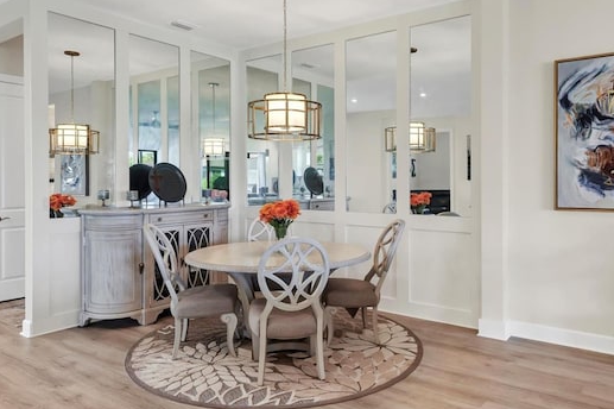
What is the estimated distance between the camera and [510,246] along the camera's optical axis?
377 cm

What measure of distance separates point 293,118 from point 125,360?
2062 millimetres

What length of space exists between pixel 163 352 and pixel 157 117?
2.33 m

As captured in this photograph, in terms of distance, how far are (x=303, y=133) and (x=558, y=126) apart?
1925 mm

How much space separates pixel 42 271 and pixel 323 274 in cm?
246

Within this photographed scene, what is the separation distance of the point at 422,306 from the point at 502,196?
124 cm

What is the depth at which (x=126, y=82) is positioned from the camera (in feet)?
14.7

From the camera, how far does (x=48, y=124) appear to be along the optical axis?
3.96m

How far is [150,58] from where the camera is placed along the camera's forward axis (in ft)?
15.4

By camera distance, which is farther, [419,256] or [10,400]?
[419,256]

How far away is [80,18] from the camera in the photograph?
4.14 metres

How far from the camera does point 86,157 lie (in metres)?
4.33

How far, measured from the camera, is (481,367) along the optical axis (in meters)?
3.12

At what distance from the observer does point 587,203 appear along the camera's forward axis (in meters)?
3.39

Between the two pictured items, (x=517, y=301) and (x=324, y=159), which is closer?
(x=517, y=301)

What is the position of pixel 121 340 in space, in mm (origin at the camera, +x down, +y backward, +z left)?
(1051, -3805, 1430)

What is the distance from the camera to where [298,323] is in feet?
9.48

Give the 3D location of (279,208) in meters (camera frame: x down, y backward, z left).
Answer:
(0.03, -3.41, 0.19)

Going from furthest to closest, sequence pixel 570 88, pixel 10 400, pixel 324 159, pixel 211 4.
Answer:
1. pixel 324 159
2. pixel 211 4
3. pixel 570 88
4. pixel 10 400

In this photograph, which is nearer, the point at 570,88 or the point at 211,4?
the point at 570,88

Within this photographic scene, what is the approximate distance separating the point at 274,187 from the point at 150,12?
7.01 ft

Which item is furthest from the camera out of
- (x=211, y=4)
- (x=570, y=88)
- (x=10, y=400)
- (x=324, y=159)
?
(x=324, y=159)

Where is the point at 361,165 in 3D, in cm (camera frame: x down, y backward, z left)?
(-38, -463, -54)
